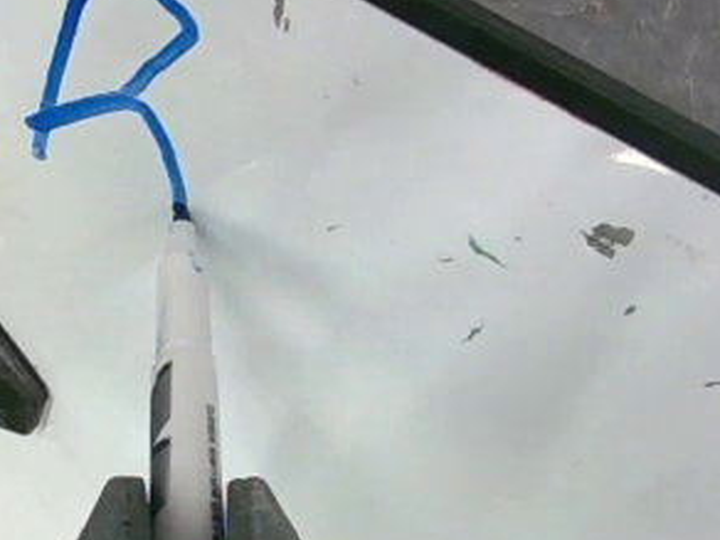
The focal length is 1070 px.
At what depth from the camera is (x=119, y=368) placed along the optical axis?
20.4 cm

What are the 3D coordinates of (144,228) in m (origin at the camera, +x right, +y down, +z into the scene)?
(-0.037, -0.007, 0.182)

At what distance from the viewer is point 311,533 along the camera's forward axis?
0.22m

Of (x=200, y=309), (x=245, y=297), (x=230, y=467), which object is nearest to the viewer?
(x=200, y=309)

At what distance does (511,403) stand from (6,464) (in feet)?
0.39

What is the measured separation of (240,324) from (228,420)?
25mm

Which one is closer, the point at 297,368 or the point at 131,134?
the point at 131,134

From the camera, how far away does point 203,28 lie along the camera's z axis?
0.519 ft

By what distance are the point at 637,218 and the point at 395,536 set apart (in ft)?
0.28

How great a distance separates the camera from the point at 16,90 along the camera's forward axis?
0.17m

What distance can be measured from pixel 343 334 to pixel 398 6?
0.06 meters

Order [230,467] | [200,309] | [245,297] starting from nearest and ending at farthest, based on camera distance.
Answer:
[200,309], [245,297], [230,467]

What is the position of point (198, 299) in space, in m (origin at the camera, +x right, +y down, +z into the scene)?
(-0.025, 0.005, 0.165)

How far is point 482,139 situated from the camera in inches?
6.24

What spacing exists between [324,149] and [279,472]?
0.243ft

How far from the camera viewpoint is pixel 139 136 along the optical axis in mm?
171

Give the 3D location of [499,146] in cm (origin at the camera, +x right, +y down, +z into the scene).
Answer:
(1.9, -1.7, 15.8)

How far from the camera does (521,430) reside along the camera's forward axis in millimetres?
187

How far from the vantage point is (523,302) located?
17.2 cm

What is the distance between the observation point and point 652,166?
0.15 m

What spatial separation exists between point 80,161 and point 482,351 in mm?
74
